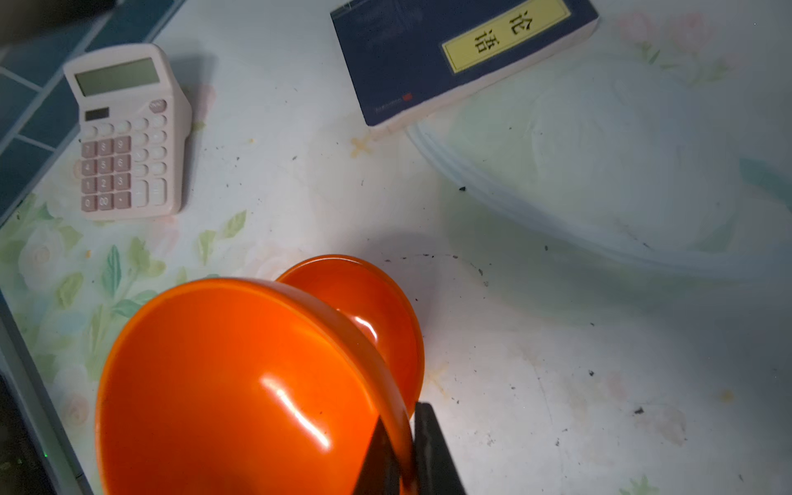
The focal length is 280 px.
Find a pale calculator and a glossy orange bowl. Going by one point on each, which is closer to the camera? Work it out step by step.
Pale calculator: at (136, 112), depth ≈ 26.6 cm
Glossy orange bowl: at (246, 387), depth ≈ 12.0 cm
Compare the depths: 12.0 < 26.6
Closer to the camera: glossy orange bowl
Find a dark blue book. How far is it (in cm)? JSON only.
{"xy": [425, 50], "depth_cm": 22.6}
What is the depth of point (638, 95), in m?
0.197
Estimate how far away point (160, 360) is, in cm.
10.3
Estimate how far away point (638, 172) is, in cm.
19.0
